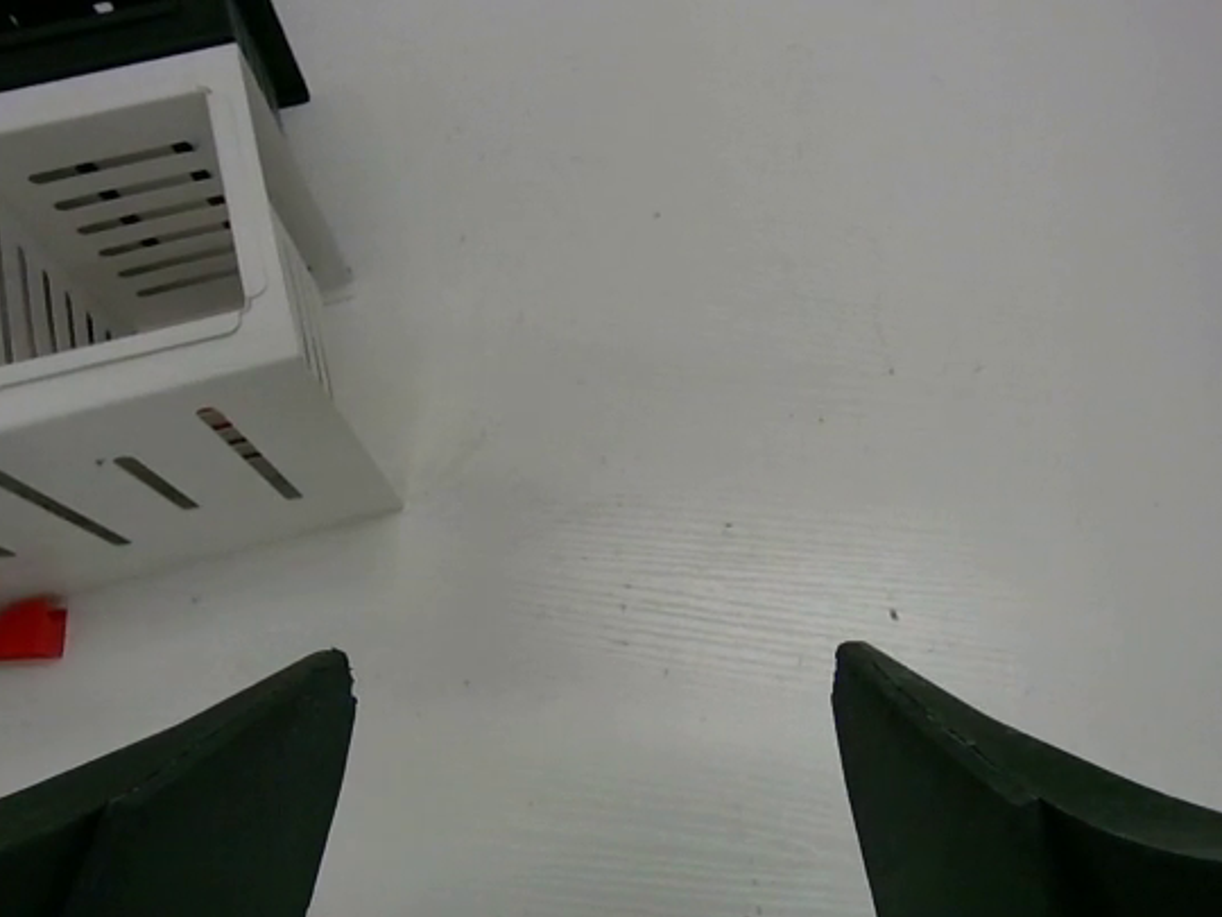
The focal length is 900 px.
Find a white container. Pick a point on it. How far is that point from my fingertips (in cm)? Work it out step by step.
Where the fingertips would meet: at (590, 665), depth ≈ 14.9 cm
White container: at (116, 259), depth ≈ 31.0 cm
Ahead = object depth − fingertip depth = 31.0 − 14.9 = 16.1 cm
Right of the fingertips ≈ -17.2 cm
Down from the fingertips ≈ -12.1 cm
Distance = √(ahead² + right² + down²) = √(16.1² + (-17.2)² + (-12.1)²) = 26.5 cm
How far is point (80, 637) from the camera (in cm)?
34.2
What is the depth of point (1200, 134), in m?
0.417
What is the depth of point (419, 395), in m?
0.372
